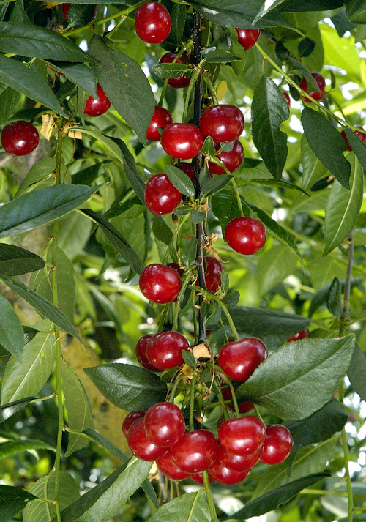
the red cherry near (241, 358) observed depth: 0.333 metres
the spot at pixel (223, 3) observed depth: 0.359 metres
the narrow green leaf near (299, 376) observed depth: 0.341 metres
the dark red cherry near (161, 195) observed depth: 0.371 metres
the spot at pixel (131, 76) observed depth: 0.373 metres
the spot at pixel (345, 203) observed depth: 0.458 metres
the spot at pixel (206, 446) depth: 0.326 metres
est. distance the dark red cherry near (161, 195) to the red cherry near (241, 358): 0.087 metres
